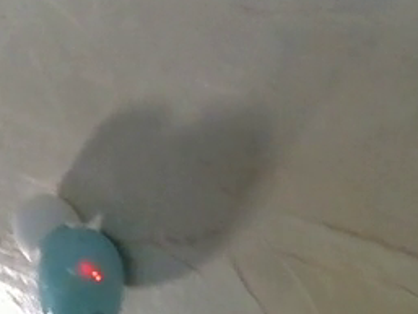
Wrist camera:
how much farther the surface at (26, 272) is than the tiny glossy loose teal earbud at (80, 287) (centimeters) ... 3
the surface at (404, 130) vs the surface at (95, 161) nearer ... surface at (404, 130)
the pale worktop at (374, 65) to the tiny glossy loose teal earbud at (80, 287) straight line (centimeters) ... 6
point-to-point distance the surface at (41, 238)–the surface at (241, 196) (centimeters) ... 4
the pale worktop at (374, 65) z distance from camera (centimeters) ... 8
